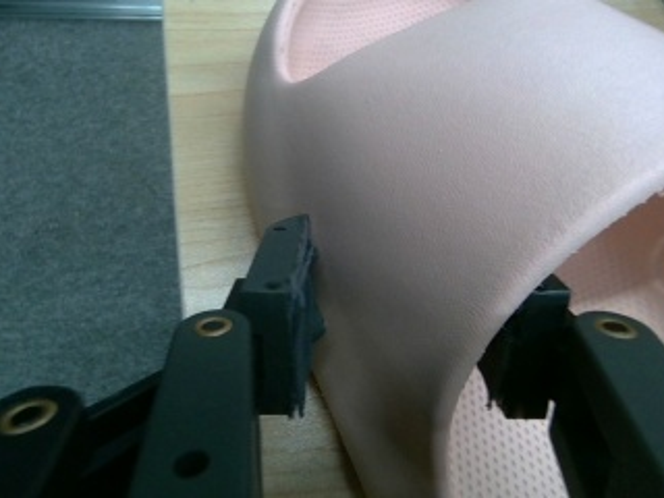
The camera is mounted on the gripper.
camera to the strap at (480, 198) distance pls I'd say 8.1 cm.
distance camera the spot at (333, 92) Its depth is about 10.3 cm.
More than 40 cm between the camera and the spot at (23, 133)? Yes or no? Yes.
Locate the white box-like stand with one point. I can't find the white box-like stand in this picture.
